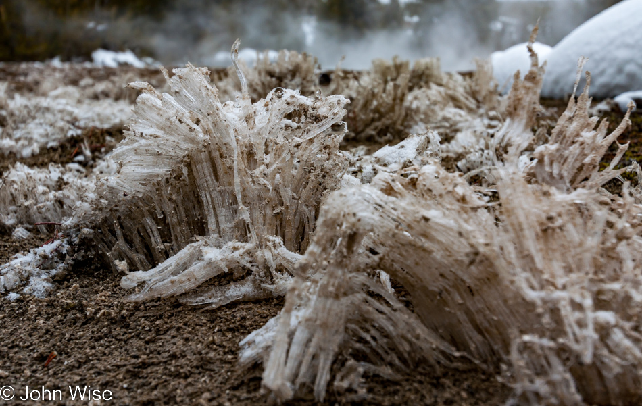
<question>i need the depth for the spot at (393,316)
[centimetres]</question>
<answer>59.0 cm</answer>
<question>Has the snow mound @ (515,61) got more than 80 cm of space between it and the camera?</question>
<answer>yes</answer>
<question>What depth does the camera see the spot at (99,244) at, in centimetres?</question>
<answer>78.4 cm</answer>
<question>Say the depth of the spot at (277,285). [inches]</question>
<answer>27.3 in</answer>
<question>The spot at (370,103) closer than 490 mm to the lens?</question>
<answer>no</answer>
